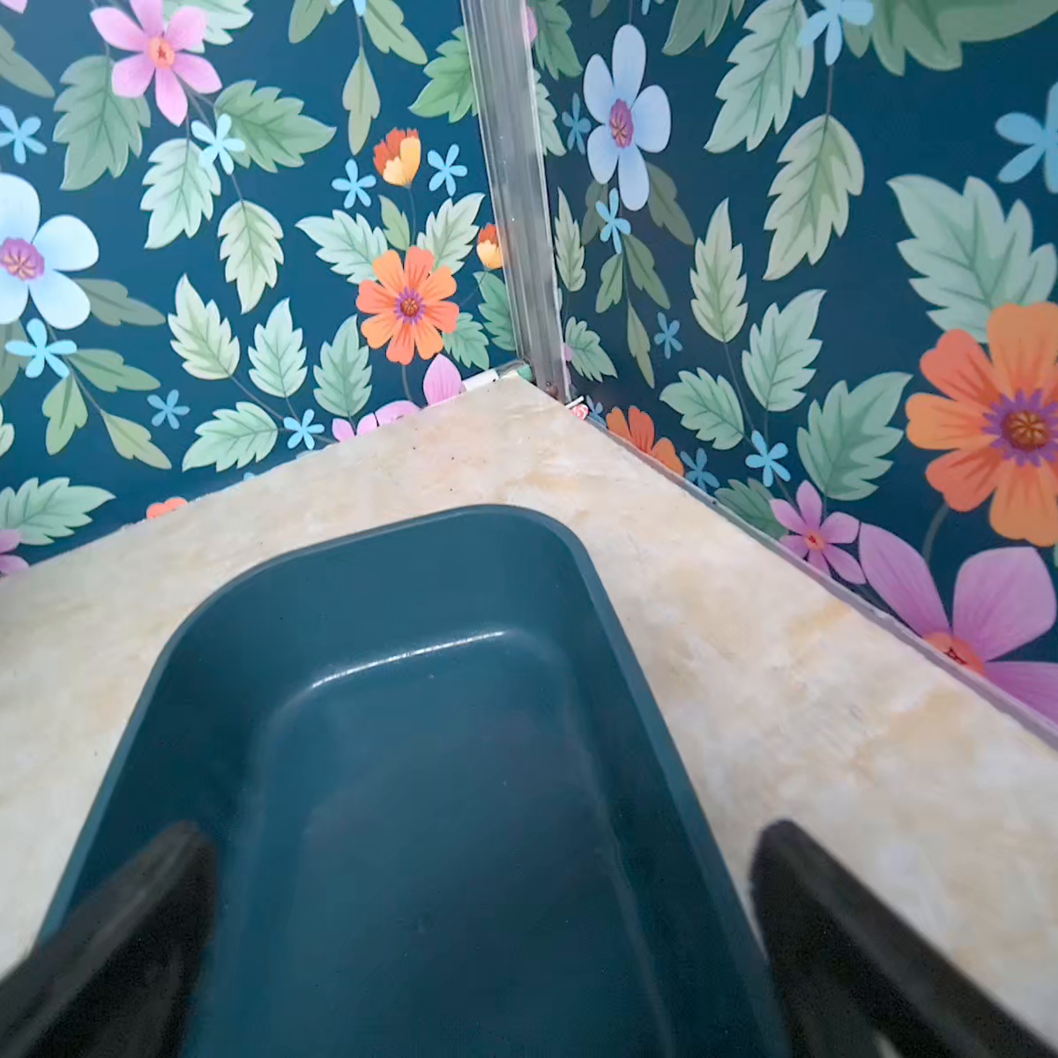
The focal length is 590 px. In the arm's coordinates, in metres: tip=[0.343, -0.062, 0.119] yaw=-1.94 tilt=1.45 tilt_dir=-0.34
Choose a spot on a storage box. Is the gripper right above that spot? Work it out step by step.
Storage box: pixel (399, 695)
Where the gripper would land: below the picture
Error right in the picture ≈ -0.047 m
Error up in the picture ≈ 0.131 m
Picture right, in the arm's axes = (cos(yaw), sin(yaw)) = (cos(-1.94), sin(-1.94)) = (-0.361, -0.933)
Picture up, in the arm's axes = (-sin(yaw), cos(yaw)) = (0.933, -0.361)
Move = error right × picture right + error up × picture up = -0.047 × (-0.361, -0.933) + 0.131 × (0.933, -0.361) = (0.139, -0.003) m
New position = tip + move = (0.343, -0.062) + (0.139, -0.003) = (0.482, -0.065) m
Distance to move = √(0.139² + (-0.003)²) = 0.139 m
Lined up (within 0.02 m)? 0.139 ≥ 0.02, so no
